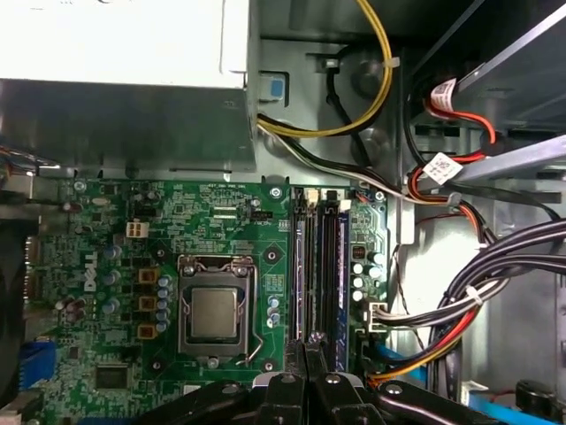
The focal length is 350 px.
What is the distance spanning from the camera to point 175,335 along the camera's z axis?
9.27 inches

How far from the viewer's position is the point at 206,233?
240mm

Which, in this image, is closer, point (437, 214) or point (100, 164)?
point (100, 164)

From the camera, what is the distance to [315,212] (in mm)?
238

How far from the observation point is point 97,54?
0.099m

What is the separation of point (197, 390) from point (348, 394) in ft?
0.138

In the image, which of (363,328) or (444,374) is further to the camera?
(363,328)

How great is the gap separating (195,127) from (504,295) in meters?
0.260

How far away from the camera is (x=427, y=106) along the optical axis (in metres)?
0.208

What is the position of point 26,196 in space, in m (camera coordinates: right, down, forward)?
(-0.151, -0.013, 0.205)

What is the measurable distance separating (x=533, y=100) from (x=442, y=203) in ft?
0.249

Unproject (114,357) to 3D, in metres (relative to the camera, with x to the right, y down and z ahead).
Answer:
(-0.112, 0.094, 0.233)

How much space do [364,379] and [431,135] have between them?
0.177 m

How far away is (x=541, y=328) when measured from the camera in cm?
26.8

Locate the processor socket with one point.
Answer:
[211, 309]

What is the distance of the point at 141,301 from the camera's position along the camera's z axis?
0.753 ft

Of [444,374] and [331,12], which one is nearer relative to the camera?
[444,374]

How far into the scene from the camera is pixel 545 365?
26.7cm
